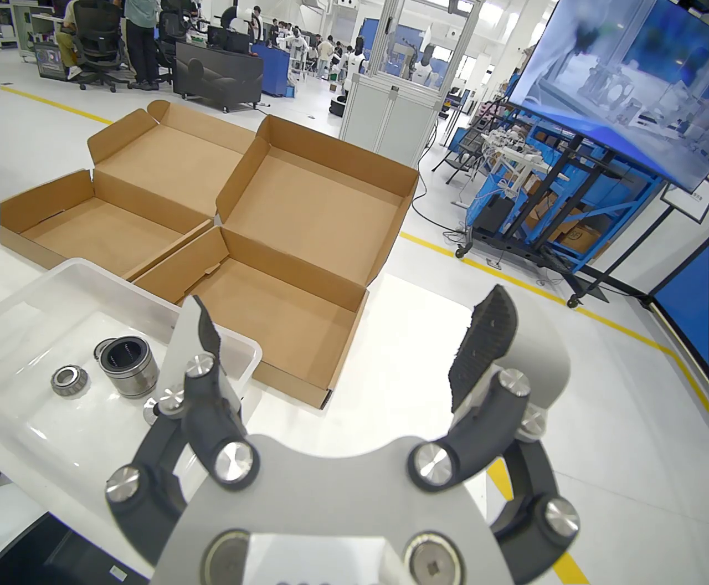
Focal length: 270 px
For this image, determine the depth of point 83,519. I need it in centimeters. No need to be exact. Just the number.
24
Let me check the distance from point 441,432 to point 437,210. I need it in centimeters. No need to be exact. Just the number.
255
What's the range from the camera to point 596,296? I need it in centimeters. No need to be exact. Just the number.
218
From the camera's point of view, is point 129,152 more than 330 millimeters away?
yes
